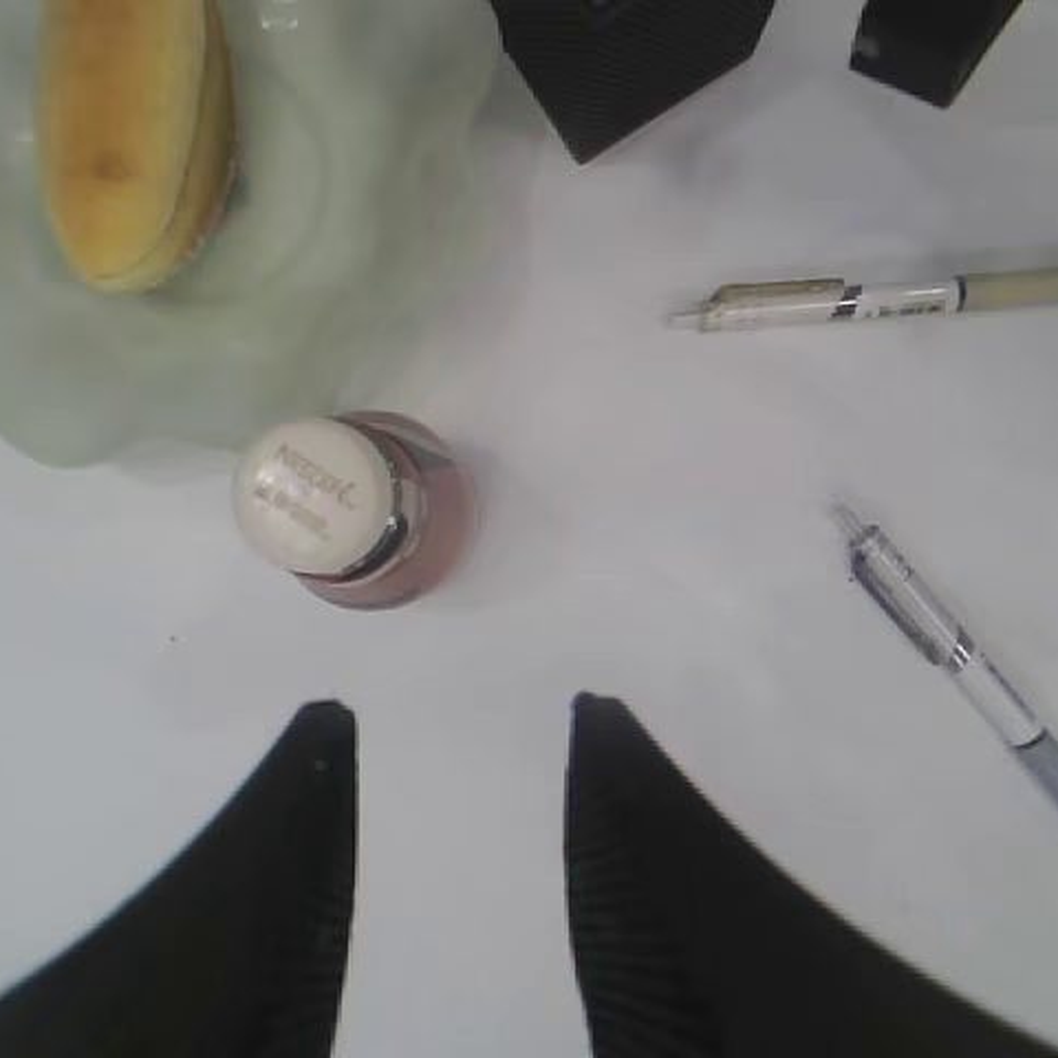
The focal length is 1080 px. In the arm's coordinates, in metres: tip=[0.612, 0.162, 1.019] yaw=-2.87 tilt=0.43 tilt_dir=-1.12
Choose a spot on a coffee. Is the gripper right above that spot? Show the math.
Coffee: at (333, 503)
Going straight down, the gripper lands at: (510, 624)
Offset right in the picture ≈ -0.031 m
Offset up in the picture ≈ 0.035 m
Picture right, in the arm's axes = (cos(yaw), sin(yaw)) = (cos(-2.87), sin(-2.87)) = (-0.963, -0.268)
Picture up, in the arm's axes = (-sin(yaw), cos(yaw)) = (0.268, -0.963)
Move = offset right × picture right + offset up × picture up = -0.031 × (-0.963, -0.268) + 0.035 × (0.268, -0.963) = (0.039, -0.025) m
Target = tip + move = (0.612, 0.162) + (0.039, -0.025) = (0.651, 0.137) m
Length of the move = √(0.039² + (-0.025)²) = 0.046 m
Lined up (within 0.02 m)? 0.046 ≥ 0.02, so no
